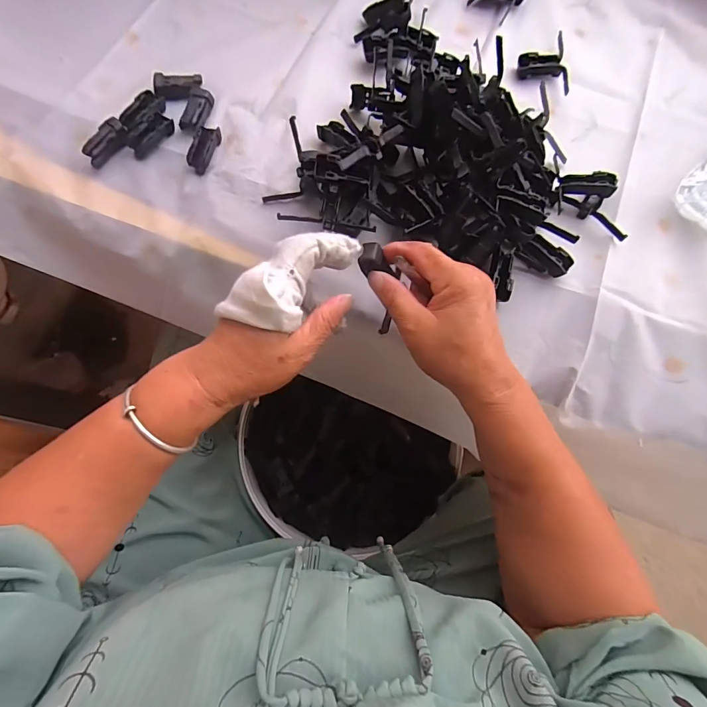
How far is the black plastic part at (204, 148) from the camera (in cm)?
36.0
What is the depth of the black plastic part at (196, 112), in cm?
37.5
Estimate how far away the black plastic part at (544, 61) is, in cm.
40.9
